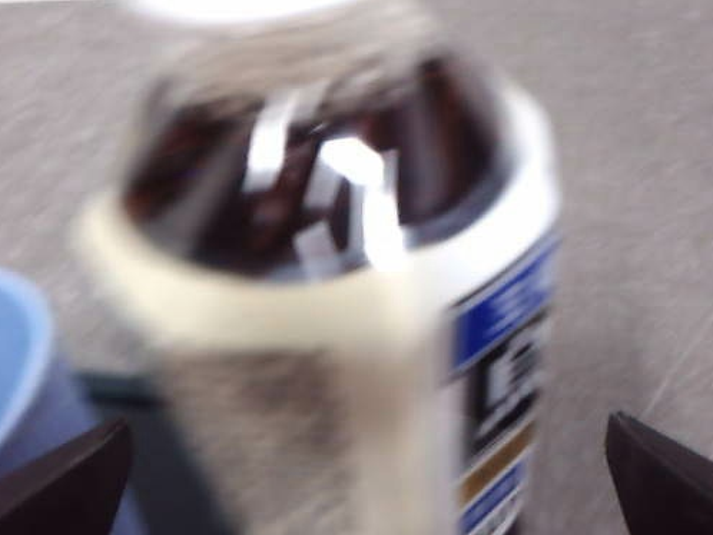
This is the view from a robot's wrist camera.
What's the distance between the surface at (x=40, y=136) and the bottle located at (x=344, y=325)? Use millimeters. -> 441 mm.
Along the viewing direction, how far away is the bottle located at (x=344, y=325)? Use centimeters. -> 6.4 cm.
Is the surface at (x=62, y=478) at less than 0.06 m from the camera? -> No.
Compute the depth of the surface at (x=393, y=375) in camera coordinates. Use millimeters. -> 66 mm.
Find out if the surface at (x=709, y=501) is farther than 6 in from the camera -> No.
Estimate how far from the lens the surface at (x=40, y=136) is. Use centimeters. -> 44.1 cm.
